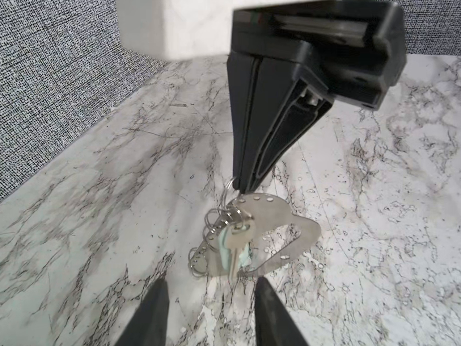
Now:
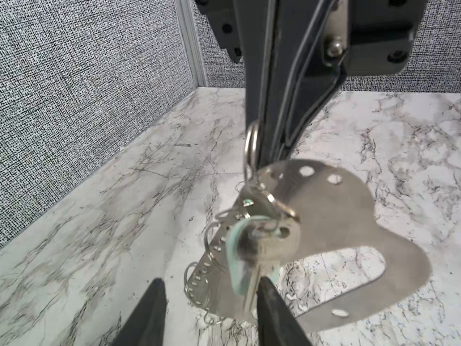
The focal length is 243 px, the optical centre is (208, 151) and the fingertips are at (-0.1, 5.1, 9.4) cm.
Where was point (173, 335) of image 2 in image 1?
[181, 284]
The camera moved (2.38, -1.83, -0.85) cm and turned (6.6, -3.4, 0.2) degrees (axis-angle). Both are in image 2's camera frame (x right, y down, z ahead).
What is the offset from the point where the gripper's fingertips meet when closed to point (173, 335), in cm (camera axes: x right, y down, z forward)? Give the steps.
Match in image 1: (181, 284)
Lens distortion: small
Without the rotation = (181, 284) rotated by (-6.6, 3.4, -0.2) degrees = (195, 322)
Disparity in x = 195 - 173 = 22 px
Pixels from centre = 195 - 208 = -13 px
Depth = (focal length * move right - pixels from centre * move ahead) / disparity = (243 * 2.38 - (-13) * (-0.85)) / 22 = (578.34 - 11.05) / 22 = 567.29 / 22 = 25.8 cm
Right of the camera ~ -3.8 cm
Down from the camera ~ 18.2 cm
Offset = (right, down, depth) - fingertips = (-3.8, 18.2, 25.8) - (-0.1, 5.1, 9.4) = (-3.7, 13.1, 16.4) cm
Between the fingers? no
